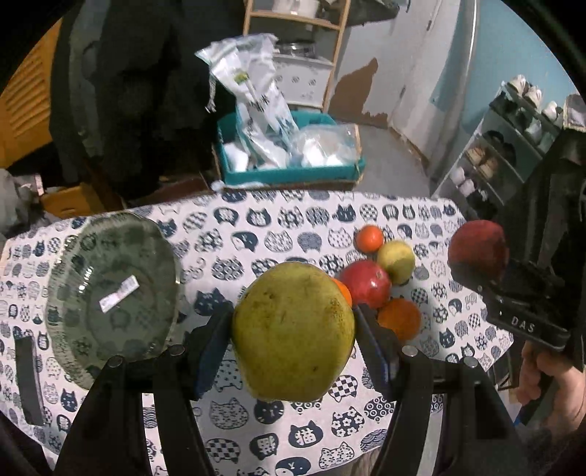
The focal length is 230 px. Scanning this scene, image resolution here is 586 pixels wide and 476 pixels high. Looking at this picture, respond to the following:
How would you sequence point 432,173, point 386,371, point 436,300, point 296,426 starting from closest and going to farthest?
1. point 386,371
2. point 296,426
3. point 436,300
4. point 432,173

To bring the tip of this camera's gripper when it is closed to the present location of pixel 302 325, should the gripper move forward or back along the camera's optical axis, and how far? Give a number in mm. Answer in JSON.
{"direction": "back", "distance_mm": 43}

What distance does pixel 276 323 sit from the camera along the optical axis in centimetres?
8.8

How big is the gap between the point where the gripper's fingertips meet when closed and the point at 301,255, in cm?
20.5

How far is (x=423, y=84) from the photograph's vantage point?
45.20 inches

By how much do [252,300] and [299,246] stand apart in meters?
0.25

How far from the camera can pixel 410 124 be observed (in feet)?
4.69

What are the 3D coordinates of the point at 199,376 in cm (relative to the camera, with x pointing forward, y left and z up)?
(6.5, 3.2, -4.6)

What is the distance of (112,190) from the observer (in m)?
0.62

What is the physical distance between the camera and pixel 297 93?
590mm

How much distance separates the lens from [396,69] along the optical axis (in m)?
1.15

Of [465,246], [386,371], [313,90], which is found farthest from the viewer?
[313,90]

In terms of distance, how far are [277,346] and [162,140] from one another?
23.84 inches

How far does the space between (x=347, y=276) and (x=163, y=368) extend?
0.836ft

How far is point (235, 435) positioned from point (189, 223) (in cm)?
29.1

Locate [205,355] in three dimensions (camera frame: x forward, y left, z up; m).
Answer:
(0.074, 0.033, -0.041)

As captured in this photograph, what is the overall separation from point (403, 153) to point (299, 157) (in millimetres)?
1332

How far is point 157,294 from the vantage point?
0.838 ft

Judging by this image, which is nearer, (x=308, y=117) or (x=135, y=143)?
(x=135, y=143)

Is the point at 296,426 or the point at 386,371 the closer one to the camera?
the point at 386,371

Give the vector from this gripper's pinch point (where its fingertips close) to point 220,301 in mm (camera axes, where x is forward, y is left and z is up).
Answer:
(125, 85, -30)

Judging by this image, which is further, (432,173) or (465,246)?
(432,173)

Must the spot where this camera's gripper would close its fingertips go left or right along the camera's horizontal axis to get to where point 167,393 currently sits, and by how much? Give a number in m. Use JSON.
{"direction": "left", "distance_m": 0.038}

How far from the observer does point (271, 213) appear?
0.35m

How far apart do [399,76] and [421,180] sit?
875 millimetres

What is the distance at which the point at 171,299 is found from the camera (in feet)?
0.77

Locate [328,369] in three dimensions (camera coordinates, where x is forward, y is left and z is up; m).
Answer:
(0.084, -0.016, -0.052)
